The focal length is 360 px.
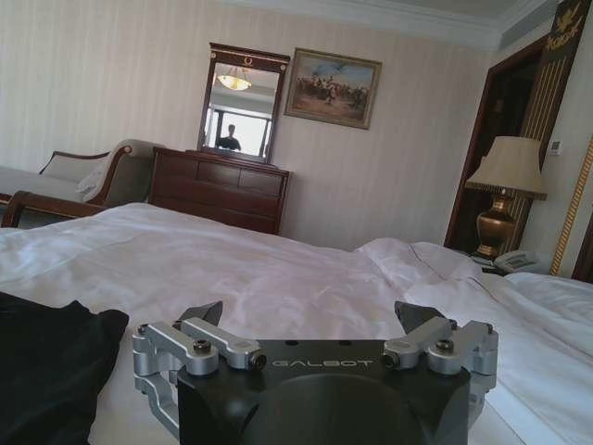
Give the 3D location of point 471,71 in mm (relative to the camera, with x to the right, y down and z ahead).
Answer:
(1618, -1392, 3257)

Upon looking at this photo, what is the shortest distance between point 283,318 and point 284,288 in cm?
14.8

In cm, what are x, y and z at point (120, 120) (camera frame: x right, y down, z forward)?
(-167.3, -102.1, 351.9)

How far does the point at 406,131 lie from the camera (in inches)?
132.47

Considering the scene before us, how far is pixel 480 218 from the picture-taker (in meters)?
2.19

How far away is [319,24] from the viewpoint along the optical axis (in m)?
3.29

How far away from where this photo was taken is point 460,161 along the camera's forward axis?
3.37 metres

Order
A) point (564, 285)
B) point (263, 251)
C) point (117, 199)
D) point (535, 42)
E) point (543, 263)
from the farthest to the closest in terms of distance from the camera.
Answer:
point (117, 199), point (535, 42), point (543, 263), point (564, 285), point (263, 251)

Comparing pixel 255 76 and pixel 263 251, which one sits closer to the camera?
pixel 263 251

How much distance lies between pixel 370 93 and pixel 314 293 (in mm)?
2910

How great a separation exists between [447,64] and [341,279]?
3031 mm

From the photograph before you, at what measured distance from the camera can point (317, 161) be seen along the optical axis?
345.7 centimetres

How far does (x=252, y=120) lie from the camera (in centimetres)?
340.1

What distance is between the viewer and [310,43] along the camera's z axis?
10.863 feet

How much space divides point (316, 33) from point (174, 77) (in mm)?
1388

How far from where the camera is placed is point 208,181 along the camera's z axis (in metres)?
3.05

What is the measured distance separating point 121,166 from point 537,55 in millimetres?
3210

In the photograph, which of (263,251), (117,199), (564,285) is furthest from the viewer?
(117,199)

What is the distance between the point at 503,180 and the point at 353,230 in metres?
1.65

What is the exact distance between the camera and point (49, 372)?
0.43 m

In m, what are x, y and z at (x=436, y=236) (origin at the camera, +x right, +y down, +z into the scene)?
(1.386, 0.109, 3.476)

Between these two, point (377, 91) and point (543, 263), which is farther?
point (377, 91)

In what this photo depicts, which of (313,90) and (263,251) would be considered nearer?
(263,251)
